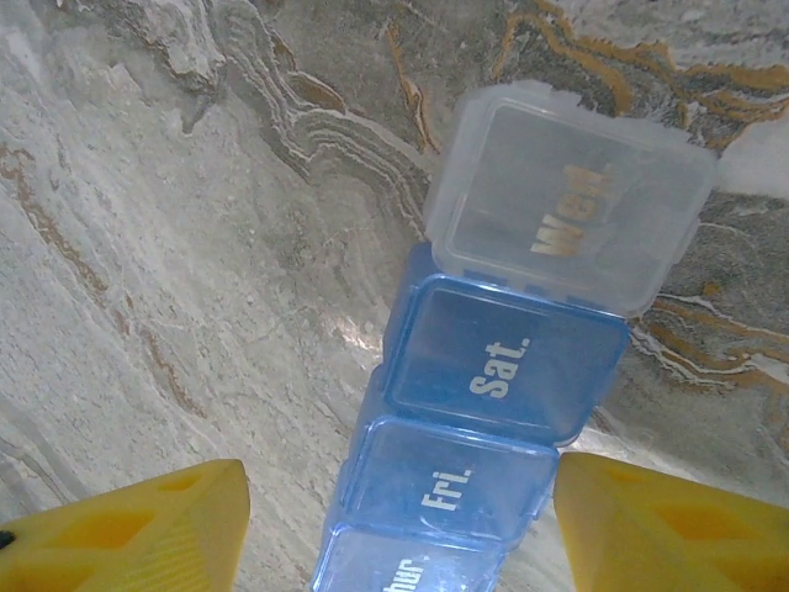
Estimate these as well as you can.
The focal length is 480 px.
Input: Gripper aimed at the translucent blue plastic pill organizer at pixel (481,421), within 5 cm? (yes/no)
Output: yes
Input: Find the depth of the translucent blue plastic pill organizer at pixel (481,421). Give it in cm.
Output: 9.2 cm
